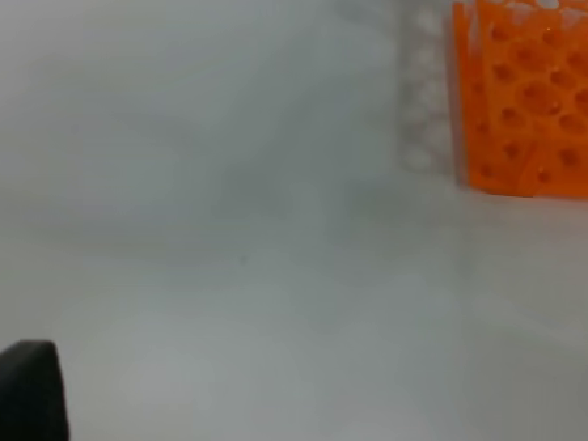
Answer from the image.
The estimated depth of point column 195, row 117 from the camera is 496 millimeters.
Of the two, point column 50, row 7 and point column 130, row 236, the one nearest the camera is point column 130, row 236.
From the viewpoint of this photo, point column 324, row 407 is 399 millimeters away.
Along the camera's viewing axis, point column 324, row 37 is 550 millimeters out.
